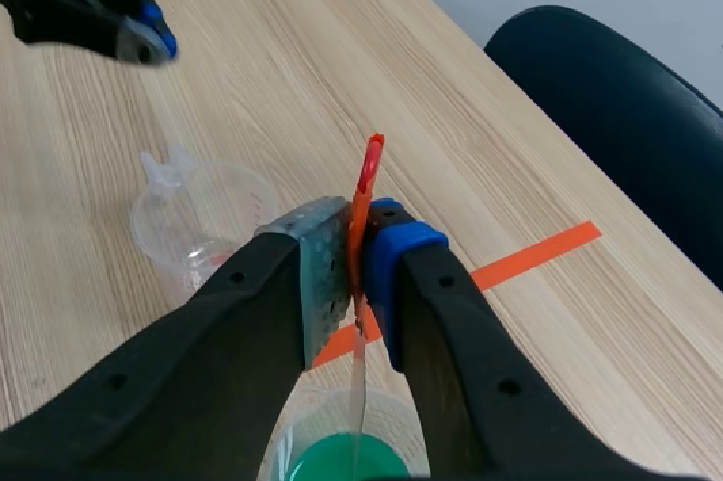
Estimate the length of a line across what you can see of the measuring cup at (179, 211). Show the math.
Actual size ≈ 8.3 cm
Edges: (140, 247), (232, 164)
Size in pixels = √((232 − 140)² + (247 − 164)²) = 124 px
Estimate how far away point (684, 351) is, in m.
0.436
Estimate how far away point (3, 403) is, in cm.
33.9
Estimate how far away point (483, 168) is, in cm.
53.8
